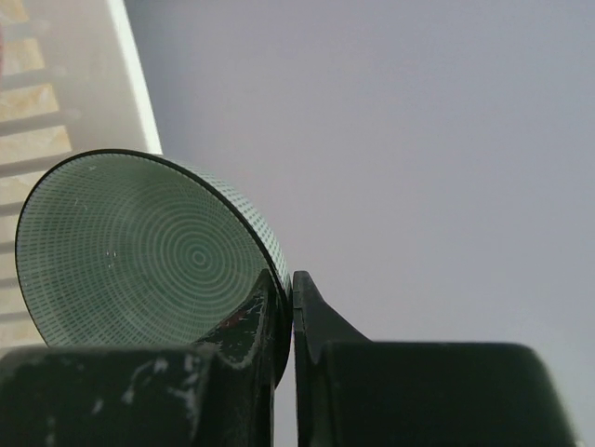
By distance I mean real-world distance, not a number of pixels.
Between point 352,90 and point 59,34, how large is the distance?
1.272 ft

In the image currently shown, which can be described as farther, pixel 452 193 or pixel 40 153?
pixel 452 193

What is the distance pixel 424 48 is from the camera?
47.0 cm

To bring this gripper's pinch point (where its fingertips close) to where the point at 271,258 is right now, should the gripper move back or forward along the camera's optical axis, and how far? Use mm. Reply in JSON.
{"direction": "back", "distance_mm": 31}

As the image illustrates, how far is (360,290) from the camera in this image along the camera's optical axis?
1.792 ft

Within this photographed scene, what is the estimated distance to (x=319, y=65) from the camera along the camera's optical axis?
490mm

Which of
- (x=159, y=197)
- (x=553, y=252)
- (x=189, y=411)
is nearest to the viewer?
(x=189, y=411)

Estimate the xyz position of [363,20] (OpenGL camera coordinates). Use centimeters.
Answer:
(8.6, 26.9, -47.2)

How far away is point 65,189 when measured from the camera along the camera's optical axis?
0.464ft

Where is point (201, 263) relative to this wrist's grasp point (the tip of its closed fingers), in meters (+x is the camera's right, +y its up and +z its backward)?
(-0.041, 0.003, -0.021)

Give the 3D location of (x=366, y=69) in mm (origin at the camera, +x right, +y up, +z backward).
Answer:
(93, 209, -484)

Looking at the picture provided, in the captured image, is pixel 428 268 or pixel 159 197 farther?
pixel 428 268

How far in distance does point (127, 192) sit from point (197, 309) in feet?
0.206

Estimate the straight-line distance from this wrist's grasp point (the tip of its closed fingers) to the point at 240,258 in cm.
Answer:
2.5

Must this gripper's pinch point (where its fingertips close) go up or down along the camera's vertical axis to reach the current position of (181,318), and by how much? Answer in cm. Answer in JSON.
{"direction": "down", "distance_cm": 2.4}

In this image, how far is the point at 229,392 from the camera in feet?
0.137

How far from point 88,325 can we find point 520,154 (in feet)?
1.709

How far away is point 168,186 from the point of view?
15.1cm

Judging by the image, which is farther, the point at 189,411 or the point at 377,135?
the point at 377,135

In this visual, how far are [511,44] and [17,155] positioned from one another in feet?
1.745

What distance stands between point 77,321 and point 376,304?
45.0 centimetres

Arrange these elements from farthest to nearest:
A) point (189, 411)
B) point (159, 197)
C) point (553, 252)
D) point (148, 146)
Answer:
point (553, 252), point (148, 146), point (159, 197), point (189, 411)

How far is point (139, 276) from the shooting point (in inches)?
6.87

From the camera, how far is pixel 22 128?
177mm

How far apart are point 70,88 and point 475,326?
0.560 metres

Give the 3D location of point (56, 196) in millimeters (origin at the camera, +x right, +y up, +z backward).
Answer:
(-95, 12, -142)

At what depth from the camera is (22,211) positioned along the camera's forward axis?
0.139 m
